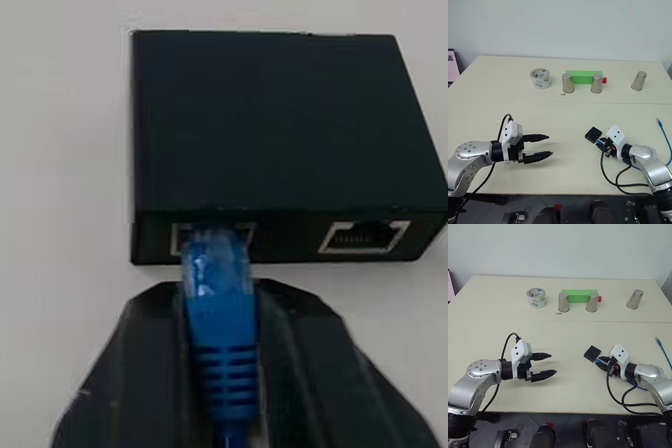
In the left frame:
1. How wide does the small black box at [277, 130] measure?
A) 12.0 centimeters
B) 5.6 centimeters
B
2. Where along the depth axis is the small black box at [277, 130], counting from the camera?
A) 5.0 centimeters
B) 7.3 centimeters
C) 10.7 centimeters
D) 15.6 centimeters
C
